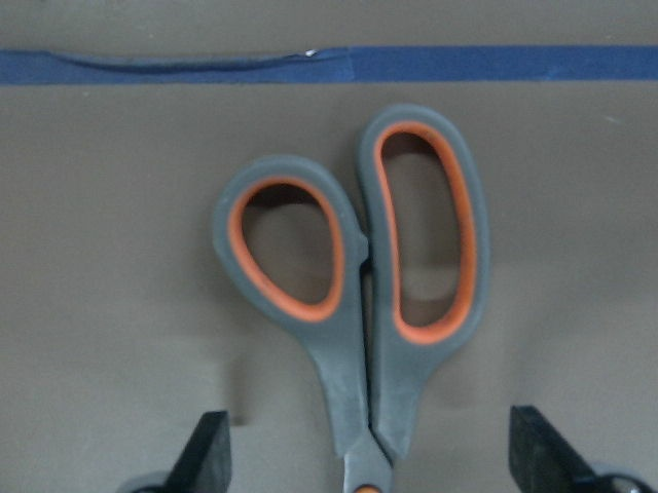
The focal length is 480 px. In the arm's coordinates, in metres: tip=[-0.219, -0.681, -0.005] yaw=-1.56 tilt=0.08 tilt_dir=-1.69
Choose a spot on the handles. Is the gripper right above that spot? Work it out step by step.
Handles: pixel (337, 344)
Where the gripper would land: (366, 419)
Error right in the picture ≈ -0.010 m
Error up in the picture ≈ 0.030 m
Picture right, in the arm's axes = (cos(yaw), sin(yaw)) = (cos(-1.56), sin(-1.56)) = (0.011, -1.000)
Picture up, in the arm's axes = (-sin(yaw), cos(yaw)) = (1.000, 0.011)
Move = error right × picture right + error up × picture up = -0.010 × (0.011, -1.000) + 0.030 × (1.000, 0.011) = (0.030, 0.010) m
New position = tip + move = (-0.219, -0.681) + (0.030, 0.010) = (-0.189, -0.671) m
Length of the move = √(0.030² + 0.010²) = 0.032 m
Lined up (within 0.02 m)? 0.032 ≥ 0.02, so no
